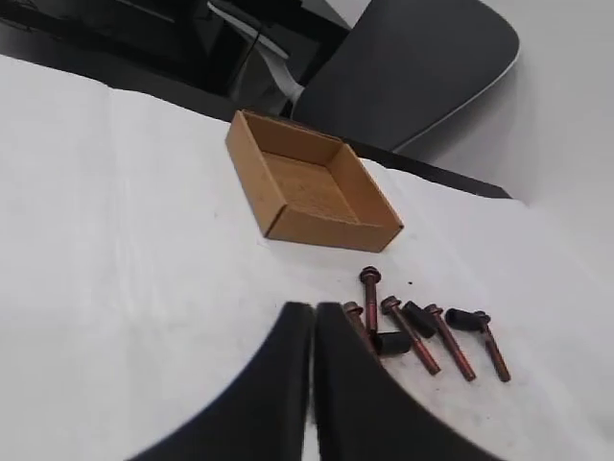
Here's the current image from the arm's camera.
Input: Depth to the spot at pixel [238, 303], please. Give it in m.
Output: About 0.342 meters.
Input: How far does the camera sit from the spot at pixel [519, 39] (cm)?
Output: The spot at pixel [519, 39] sits about 98.6 centimeters away.
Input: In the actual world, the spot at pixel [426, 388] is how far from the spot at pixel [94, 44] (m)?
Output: 2.051 meters or so.
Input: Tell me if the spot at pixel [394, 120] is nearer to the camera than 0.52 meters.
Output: No
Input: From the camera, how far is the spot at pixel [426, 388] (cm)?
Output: The camera is 37.6 centimeters from the spot at pixel [426, 388].
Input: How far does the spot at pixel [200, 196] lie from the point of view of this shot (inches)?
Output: It's roughly 16.4 inches from the lens.
